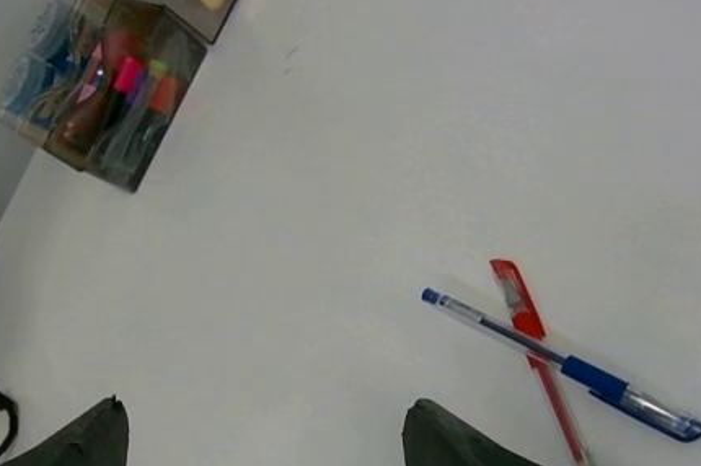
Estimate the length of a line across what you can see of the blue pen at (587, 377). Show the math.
Actual size ≈ 14.8 cm
Edges: (423, 292), (700, 436)
Apparent size = √((700 − 423)² + (436 − 292)²) = 312 px
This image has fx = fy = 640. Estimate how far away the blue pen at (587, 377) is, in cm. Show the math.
Distance = focal length × actual size / apparent size = 640 × 14.8 / 312 = 30.4 cm
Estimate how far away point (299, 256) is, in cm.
45.7
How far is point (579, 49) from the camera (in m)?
0.361
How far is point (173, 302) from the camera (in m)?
0.533
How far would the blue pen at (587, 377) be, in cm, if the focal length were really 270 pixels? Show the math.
Distance = focal length × actual size / apparent size = 270 × 14.8 / 312 = 12.8 cm
